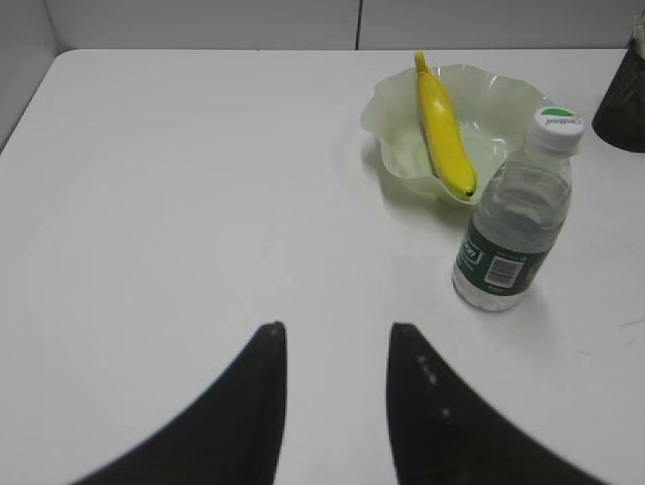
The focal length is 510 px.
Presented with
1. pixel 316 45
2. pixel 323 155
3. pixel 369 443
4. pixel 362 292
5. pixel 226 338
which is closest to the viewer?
pixel 369 443

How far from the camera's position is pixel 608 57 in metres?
0.699

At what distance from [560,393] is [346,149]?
1.015 ft

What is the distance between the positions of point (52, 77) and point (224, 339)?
43.9 cm

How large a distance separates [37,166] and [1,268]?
0.427 feet

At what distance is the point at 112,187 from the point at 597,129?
20.97 inches

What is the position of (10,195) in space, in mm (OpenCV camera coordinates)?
(-294, -44, 486)

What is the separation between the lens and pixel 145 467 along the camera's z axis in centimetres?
6.6

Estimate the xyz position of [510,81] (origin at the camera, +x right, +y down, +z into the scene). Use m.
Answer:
(0.207, -0.177, 0.557)

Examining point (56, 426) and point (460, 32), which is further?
point (460, 32)

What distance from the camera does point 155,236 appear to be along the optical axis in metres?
0.459

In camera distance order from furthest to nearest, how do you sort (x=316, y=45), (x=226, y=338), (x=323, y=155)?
(x=316, y=45) → (x=323, y=155) → (x=226, y=338)

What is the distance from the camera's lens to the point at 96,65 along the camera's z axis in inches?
25.28

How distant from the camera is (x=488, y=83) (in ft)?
1.850

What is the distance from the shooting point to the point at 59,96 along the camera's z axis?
23.46 inches

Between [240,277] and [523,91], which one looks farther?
[523,91]

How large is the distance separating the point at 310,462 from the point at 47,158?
0.401 metres

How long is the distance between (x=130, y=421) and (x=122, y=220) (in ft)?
0.629

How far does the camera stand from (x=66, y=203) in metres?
0.482

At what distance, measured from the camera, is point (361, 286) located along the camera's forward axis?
0.430m

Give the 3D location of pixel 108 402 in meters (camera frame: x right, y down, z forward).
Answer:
(-0.147, 0.109, 0.358)

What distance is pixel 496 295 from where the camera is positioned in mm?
396

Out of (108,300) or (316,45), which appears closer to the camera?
(108,300)
